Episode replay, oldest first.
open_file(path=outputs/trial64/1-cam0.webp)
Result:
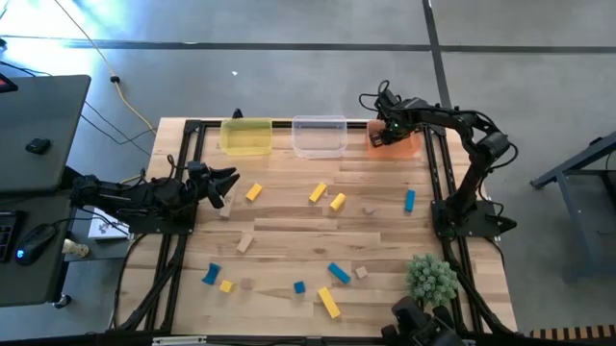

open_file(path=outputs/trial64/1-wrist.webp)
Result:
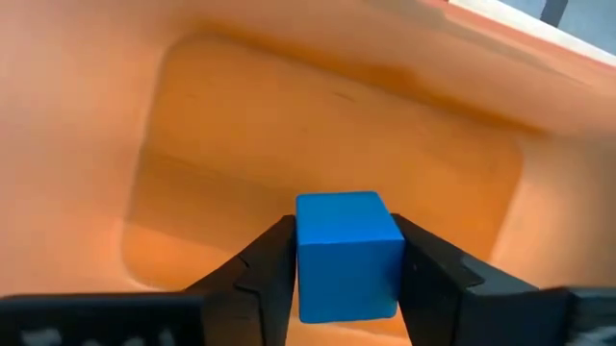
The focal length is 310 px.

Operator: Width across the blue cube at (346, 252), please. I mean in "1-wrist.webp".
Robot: 2.9 cm
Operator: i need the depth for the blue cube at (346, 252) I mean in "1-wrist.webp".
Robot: 8.4 cm
